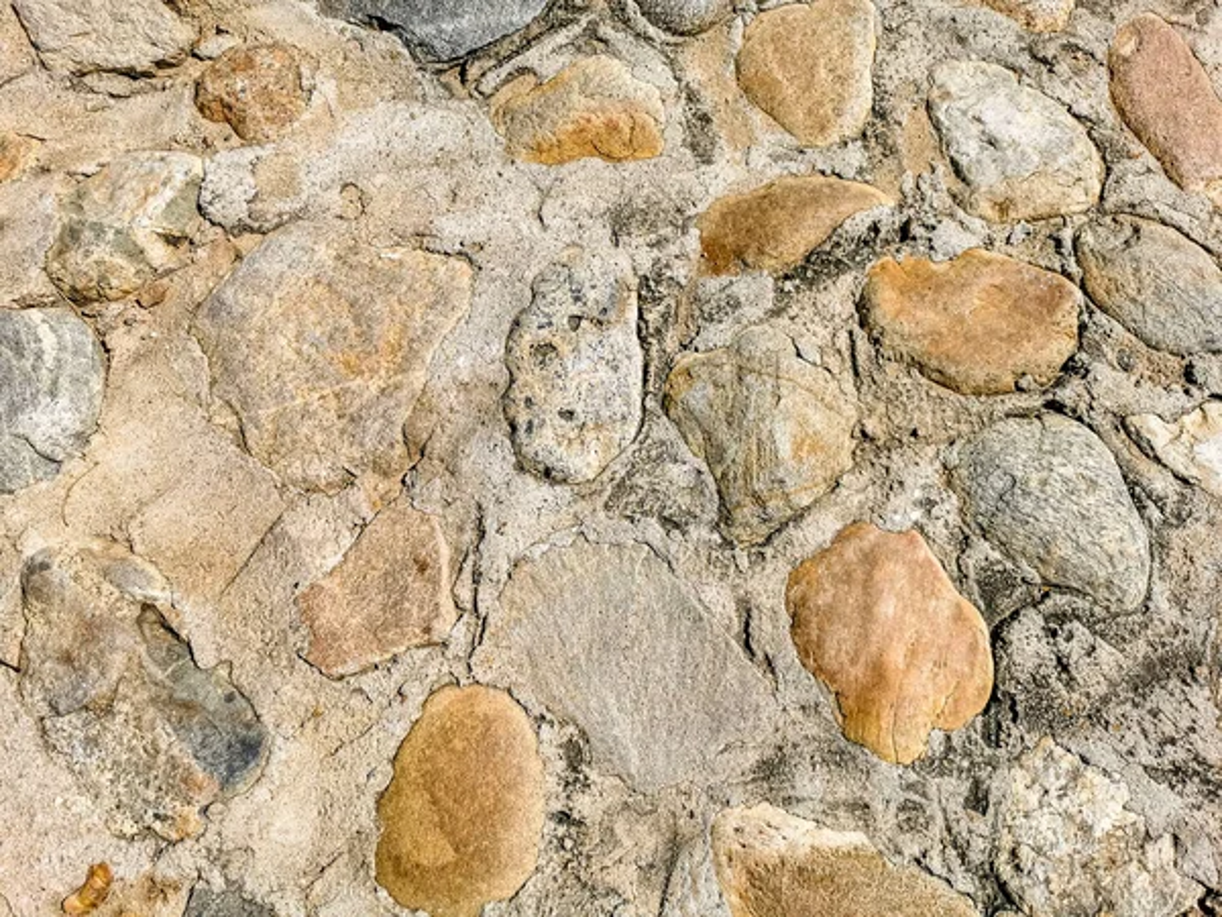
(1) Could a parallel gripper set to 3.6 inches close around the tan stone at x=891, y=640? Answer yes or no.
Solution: no
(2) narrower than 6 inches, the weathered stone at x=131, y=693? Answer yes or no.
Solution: yes
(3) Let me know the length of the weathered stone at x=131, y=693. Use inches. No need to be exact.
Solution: 8 inches or so.
